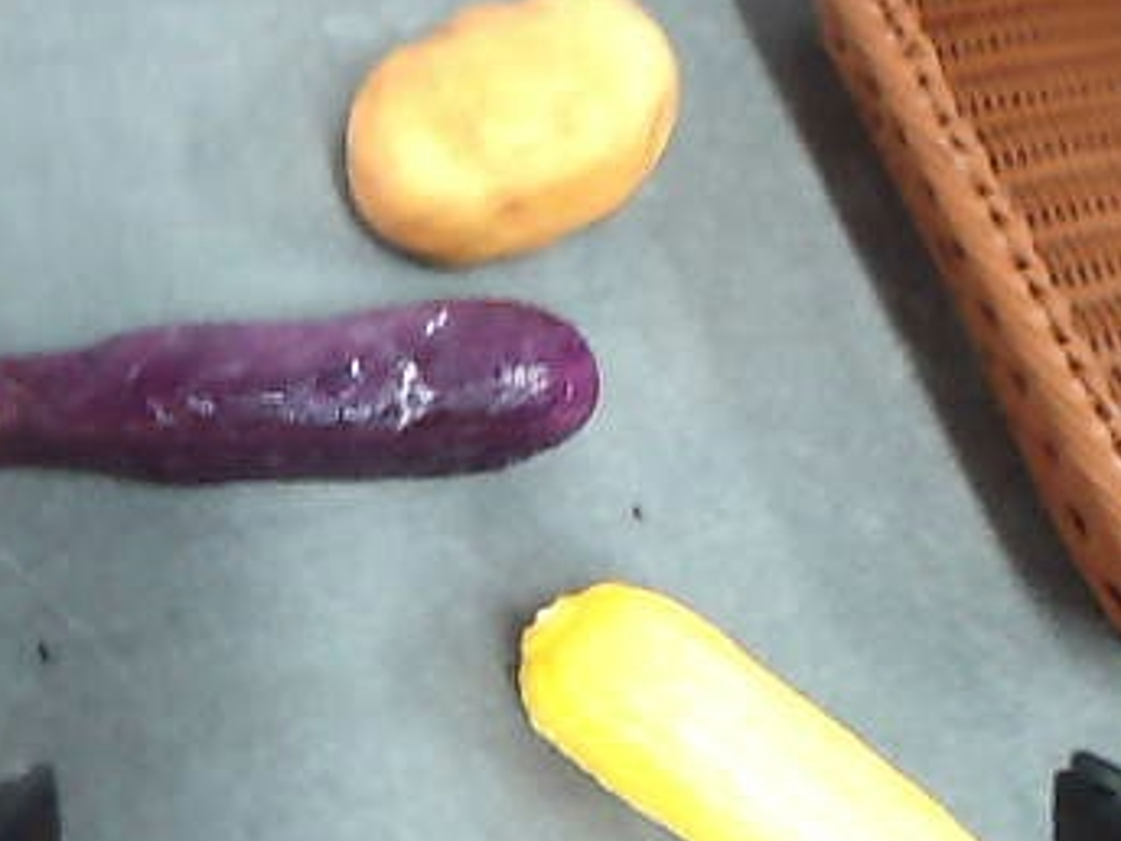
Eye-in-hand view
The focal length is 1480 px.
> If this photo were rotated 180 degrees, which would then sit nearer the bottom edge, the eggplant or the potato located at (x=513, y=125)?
the potato
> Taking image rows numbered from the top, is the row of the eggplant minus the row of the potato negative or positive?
positive
